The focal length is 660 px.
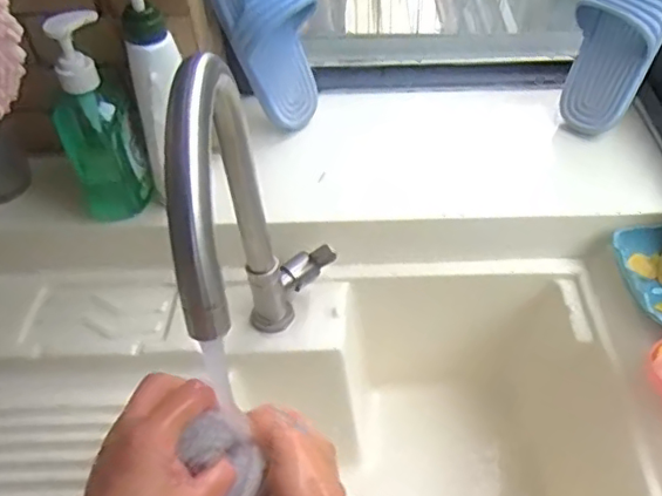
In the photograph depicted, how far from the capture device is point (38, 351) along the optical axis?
0.640 m

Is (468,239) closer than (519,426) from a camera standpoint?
Yes

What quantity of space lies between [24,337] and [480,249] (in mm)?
446

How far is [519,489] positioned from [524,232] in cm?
30.8

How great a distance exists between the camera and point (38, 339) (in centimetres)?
65.3

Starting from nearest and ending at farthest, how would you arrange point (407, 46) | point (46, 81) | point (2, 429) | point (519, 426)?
1. point (2, 429)
2. point (46, 81)
3. point (519, 426)
4. point (407, 46)

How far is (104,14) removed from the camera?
0.581m

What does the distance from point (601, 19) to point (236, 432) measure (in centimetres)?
55.5

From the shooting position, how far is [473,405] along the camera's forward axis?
2.526 feet

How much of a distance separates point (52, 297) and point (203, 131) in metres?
0.393

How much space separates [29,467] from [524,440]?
0.509 meters

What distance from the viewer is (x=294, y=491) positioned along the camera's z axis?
0.402 meters

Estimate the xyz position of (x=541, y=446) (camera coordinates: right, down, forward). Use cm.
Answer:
(24.6, 23.1, 74.6)

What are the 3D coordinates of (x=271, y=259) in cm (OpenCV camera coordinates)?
(-5.0, 1.0, 58.6)

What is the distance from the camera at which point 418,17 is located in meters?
2.525

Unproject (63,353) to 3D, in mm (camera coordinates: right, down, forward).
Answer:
(-243, 97, 636)

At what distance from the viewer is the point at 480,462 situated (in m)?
0.757

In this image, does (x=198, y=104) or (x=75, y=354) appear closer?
(x=198, y=104)

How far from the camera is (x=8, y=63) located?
413 millimetres

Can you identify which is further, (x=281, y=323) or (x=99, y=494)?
(x=281, y=323)

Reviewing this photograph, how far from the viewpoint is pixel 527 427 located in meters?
0.754

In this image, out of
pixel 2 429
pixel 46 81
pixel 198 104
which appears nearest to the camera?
pixel 198 104

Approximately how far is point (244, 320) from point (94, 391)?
14.5 centimetres
